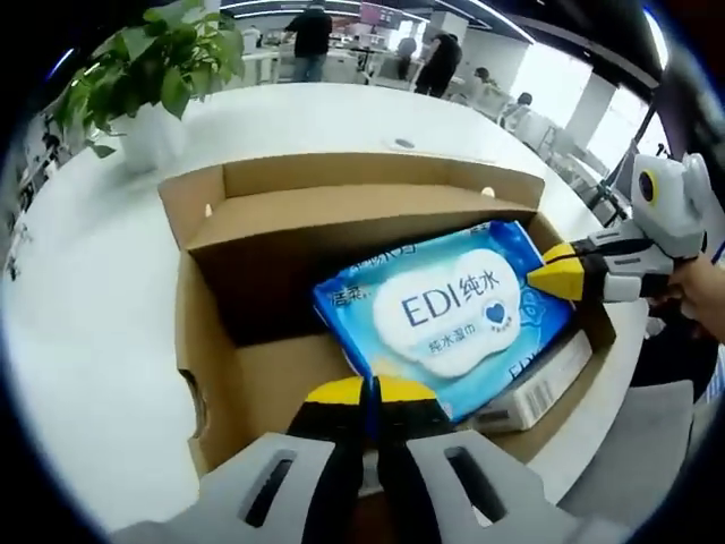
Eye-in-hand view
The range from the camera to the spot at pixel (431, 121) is 558 millimetres.
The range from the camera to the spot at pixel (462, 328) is 139 millimetres.
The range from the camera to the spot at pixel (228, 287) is 125 millimetres.
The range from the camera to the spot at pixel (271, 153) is 317 millimetres.
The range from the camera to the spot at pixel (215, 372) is 96 millimetres.
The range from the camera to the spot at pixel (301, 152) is 331 millimetres.
